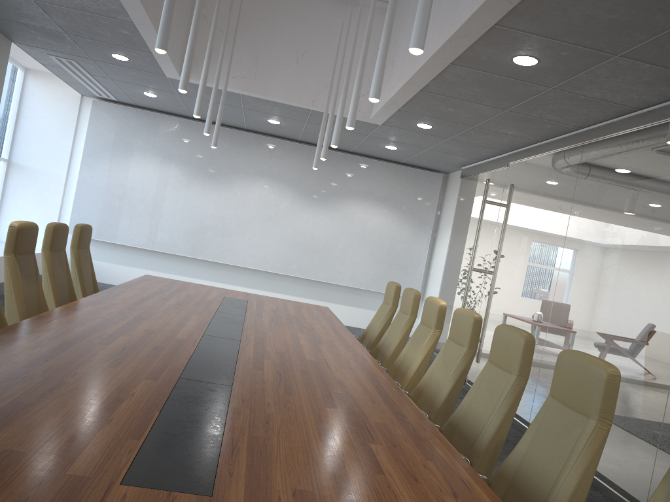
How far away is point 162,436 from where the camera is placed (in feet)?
6.80

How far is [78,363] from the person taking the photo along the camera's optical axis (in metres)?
2.78

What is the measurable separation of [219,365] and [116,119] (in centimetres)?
842

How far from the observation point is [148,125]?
10509 mm

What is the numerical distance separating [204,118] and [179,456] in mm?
9307

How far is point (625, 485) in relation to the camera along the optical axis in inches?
190

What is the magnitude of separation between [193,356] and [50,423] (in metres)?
1.39

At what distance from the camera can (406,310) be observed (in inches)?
228

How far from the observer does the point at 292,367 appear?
3.59 meters

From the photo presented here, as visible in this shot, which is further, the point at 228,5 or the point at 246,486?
the point at 228,5

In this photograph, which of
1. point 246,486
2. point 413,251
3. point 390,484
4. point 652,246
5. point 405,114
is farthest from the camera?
point 413,251

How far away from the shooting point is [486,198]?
340 inches

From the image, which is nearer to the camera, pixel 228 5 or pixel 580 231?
pixel 580 231

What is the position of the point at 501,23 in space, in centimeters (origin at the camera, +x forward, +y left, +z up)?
(422, -121, 166)

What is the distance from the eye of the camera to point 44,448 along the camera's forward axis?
179 cm

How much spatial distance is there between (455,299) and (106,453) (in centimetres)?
823

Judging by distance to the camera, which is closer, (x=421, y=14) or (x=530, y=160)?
(x=421, y=14)

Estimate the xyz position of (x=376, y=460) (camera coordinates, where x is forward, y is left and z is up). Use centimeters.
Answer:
(225, -16, -81)

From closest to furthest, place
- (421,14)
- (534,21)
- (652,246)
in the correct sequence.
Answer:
(421,14)
(534,21)
(652,246)

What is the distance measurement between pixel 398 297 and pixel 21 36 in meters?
5.64

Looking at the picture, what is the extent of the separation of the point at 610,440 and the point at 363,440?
3.63 meters

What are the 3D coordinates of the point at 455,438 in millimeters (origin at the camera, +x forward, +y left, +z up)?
(3596, -748, -1166)

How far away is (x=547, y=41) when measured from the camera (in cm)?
438
